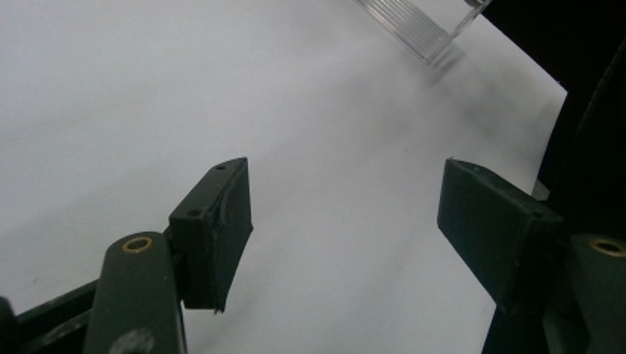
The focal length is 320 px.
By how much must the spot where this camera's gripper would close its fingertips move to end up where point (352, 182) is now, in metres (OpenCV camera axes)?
(0.016, 0.001, 0.104)

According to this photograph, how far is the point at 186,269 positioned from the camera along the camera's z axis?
2.82 inches

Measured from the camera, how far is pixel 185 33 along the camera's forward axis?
21.9cm

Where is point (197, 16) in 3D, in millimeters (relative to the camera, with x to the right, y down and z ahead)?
(-84, -116, 230)

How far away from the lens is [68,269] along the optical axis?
131 mm

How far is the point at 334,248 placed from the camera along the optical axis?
0.19 meters

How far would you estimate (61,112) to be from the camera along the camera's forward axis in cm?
15.9

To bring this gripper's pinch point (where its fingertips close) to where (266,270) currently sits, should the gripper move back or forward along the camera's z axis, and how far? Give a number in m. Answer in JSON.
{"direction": "forward", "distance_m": 0.052}

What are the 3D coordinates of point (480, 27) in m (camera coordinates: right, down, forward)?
(0.234, -0.210, 0.444)

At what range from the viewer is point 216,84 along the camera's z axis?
20.8 centimetres

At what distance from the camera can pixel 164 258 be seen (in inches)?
2.52

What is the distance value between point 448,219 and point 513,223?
0.104ft

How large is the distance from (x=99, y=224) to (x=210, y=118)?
3.28 inches

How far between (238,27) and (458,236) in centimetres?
22.2

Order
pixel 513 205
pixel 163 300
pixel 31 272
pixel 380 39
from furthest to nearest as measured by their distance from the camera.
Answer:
pixel 380 39 → pixel 31 272 → pixel 513 205 → pixel 163 300

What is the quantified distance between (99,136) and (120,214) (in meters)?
0.04

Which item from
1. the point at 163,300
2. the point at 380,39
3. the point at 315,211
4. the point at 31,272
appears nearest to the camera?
the point at 163,300

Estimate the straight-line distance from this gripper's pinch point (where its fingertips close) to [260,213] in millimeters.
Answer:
79

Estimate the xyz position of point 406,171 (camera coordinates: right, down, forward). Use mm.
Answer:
(71, -4, 243)

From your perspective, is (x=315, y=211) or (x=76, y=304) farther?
(x=315, y=211)

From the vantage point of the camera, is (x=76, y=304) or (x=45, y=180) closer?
(x=76, y=304)

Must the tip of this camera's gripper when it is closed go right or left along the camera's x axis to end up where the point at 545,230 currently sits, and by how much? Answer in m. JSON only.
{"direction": "right", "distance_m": 0.041}

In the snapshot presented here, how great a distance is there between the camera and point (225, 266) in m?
0.08

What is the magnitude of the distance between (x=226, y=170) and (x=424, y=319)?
6.15 inches

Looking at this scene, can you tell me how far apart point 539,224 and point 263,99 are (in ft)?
0.60

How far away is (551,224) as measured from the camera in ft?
0.23
